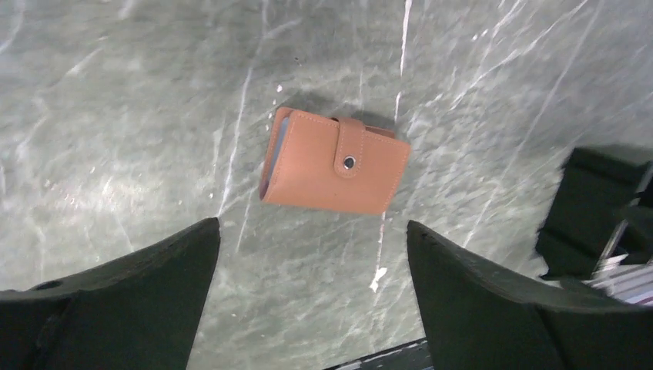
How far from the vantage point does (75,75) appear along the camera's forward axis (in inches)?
7.63

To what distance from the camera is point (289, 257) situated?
30.4 centimetres

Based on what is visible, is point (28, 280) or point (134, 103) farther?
point (28, 280)

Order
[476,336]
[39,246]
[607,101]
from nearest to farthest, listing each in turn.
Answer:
[476,336] → [39,246] → [607,101]

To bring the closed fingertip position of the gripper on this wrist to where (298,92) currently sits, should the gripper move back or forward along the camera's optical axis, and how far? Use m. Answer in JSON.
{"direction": "forward", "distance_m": 0.096}

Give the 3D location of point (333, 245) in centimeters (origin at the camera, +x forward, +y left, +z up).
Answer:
(31.7, -0.8, -5.5)

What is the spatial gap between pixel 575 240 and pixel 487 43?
0.26 meters

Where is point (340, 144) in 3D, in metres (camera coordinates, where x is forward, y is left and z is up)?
(0.242, -0.011, 0.031)

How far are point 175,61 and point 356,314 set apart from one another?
11.91 inches

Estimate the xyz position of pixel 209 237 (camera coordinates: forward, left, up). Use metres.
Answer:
(0.131, 0.046, -0.020)

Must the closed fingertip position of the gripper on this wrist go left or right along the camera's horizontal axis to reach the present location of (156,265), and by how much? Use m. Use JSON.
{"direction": "left", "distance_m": 0.041}

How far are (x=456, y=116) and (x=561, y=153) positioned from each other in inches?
6.85

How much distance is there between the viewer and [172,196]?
0.800 ft

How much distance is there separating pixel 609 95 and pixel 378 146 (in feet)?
1.02

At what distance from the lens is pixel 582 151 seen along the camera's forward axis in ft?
1.24

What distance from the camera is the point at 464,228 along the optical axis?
1.232 ft

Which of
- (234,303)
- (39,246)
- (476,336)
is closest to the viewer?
(476,336)

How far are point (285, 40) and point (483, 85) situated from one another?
0.19 meters

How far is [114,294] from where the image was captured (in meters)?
0.07

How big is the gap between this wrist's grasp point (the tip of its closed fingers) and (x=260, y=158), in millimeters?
122

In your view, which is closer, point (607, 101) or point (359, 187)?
point (359, 187)

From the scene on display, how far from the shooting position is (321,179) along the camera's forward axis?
0.819 feet

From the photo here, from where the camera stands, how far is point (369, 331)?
0.39 metres

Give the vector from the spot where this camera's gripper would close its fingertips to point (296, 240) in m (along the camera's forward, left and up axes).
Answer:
(0.150, 0.020, -0.031)

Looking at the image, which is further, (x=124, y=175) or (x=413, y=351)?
(x=413, y=351)

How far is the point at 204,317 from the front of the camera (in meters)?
0.30

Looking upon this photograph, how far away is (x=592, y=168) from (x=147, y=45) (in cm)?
44.3
